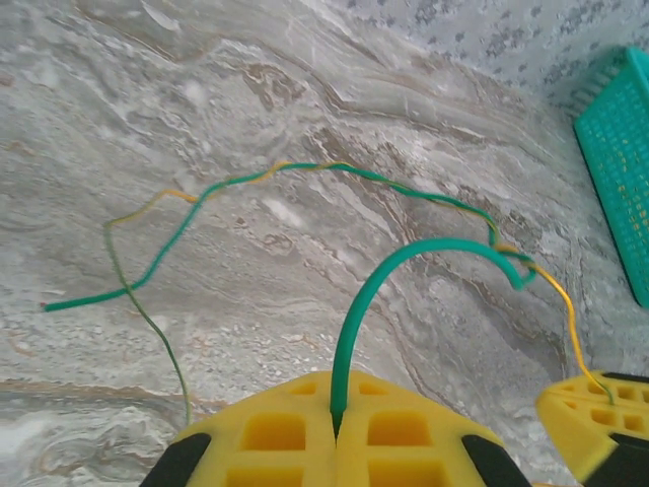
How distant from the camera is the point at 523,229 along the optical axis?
42.2cm

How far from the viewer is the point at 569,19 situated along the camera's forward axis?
0.47m

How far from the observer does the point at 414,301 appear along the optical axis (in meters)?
0.32

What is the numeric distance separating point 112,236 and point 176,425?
112mm

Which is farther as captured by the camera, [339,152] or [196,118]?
[339,152]

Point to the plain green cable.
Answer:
[355,315]

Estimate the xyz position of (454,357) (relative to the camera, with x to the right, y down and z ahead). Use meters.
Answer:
(0.099, 0.090, 0.314)

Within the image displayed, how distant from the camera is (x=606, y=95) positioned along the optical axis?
510 mm

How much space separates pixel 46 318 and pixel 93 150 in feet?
0.34

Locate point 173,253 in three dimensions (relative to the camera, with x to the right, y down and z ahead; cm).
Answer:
(-9.5, 0.5, 24.2)

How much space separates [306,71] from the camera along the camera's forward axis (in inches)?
14.08

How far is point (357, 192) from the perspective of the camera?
0.33m

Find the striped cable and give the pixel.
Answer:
[564, 294]

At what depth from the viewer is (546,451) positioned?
32.1 cm

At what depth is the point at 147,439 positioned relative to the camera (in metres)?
0.20

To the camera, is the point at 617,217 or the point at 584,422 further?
the point at 617,217

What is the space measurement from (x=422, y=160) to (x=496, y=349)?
185mm

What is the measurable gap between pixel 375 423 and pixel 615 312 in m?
0.49

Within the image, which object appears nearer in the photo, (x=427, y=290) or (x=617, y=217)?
(x=427, y=290)
